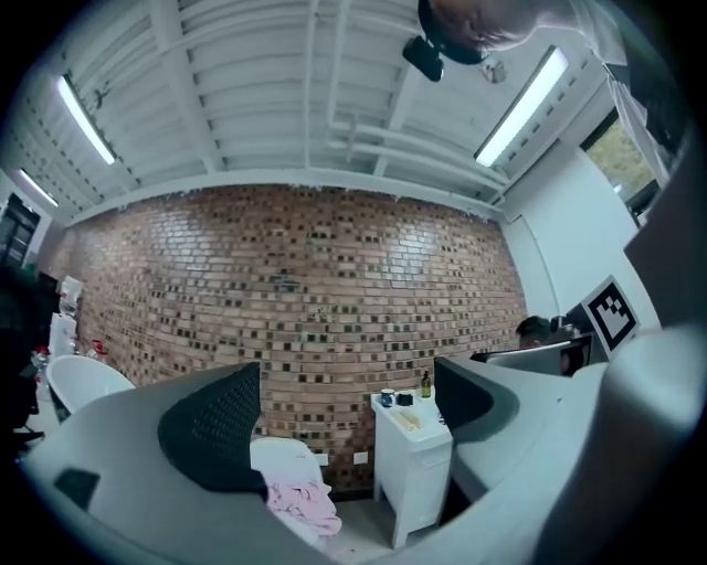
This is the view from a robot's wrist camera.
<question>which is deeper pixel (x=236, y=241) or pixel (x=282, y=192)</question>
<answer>pixel (x=282, y=192)</answer>
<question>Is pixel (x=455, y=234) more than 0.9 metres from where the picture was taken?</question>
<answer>Yep</answer>
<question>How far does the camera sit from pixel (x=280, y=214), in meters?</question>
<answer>1.22</answer>
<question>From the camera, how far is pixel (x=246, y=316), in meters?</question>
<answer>0.93</answer>
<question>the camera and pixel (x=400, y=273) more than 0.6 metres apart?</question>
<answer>Yep</answer>
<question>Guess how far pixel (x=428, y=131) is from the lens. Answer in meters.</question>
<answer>1.21</answer>
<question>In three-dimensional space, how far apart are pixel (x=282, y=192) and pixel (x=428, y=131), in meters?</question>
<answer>1.51</answer>
